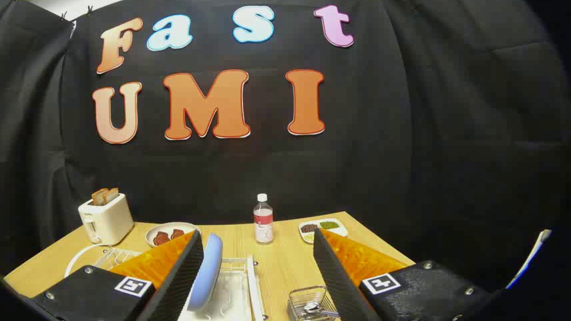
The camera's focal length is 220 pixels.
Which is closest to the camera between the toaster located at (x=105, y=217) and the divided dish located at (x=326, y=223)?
the toaster
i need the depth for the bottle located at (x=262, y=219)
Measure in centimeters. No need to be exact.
around 57cm
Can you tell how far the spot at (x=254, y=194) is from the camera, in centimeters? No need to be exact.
around 83cm
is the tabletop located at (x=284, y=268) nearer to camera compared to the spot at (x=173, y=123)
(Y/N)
Y
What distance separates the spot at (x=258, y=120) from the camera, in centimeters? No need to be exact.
around 79cm
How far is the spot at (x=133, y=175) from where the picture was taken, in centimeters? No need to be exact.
around 75cm
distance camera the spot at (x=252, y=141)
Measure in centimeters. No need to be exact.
around 80cm
